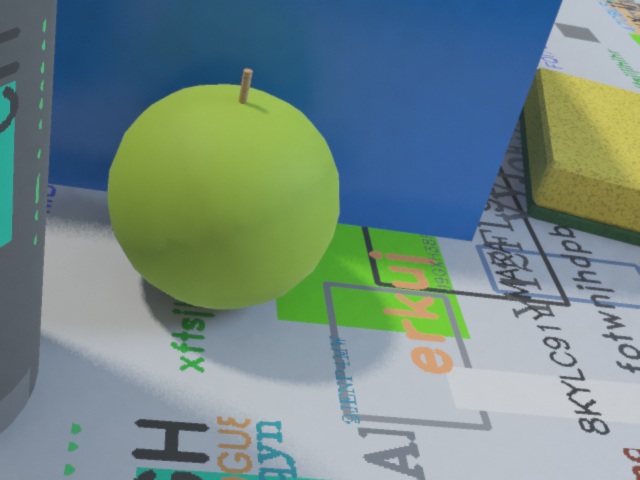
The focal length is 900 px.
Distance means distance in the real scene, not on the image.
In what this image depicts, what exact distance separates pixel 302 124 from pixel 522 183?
16.7cm

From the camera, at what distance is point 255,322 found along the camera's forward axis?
0.943ft

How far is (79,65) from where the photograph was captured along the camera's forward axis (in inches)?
11.84

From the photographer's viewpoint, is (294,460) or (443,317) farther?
(443,317)

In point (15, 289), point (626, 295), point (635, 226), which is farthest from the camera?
point (635, 226)

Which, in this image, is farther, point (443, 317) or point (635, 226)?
point (635, 226)

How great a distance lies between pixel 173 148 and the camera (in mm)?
251

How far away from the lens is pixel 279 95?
12.31 inches

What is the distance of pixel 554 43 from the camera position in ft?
1.877

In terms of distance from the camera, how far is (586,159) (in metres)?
0.374

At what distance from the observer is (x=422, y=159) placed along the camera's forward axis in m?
0.332

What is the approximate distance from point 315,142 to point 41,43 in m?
0.106

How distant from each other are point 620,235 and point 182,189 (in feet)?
0.689

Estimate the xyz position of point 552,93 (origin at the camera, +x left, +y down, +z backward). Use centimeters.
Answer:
(-11.0, -6.9, -42.6)

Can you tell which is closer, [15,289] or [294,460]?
[15,289]

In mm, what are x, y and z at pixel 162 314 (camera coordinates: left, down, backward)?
(49, 23, -281)

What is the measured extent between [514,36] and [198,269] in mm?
137

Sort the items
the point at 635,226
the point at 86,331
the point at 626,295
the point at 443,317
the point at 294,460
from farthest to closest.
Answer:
1. the point at 635,226
2. the point at 626,295
3. the point at 443,317
4. the point at 86,331
5. the point at 294,460

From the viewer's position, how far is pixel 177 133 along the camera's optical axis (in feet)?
0.830

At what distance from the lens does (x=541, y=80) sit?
17.23 inches

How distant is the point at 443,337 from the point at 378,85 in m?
0.090

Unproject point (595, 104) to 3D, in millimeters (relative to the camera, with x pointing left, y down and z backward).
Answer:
(-131, -64, -427)

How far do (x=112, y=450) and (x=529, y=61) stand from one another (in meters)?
0.189
